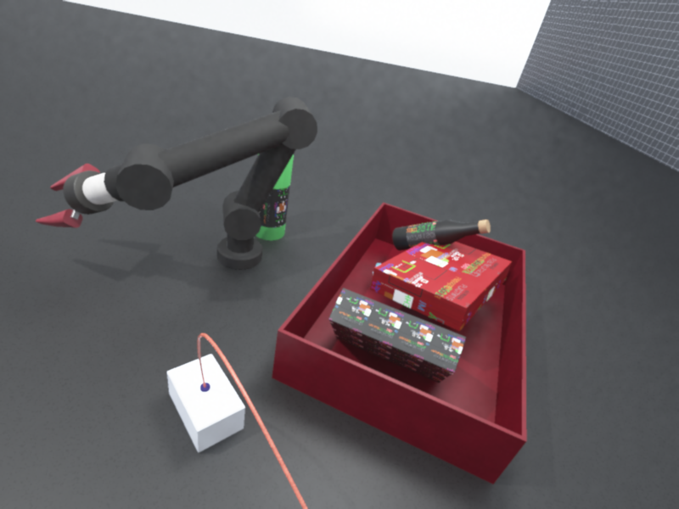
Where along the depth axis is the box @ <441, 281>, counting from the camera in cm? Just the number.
78.3
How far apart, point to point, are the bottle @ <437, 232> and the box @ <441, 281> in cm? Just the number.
18.6
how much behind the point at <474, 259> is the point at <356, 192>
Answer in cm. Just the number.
53.0
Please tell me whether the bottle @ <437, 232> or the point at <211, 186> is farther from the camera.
point at <211, 186>
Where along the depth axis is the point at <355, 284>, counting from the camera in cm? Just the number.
97.9
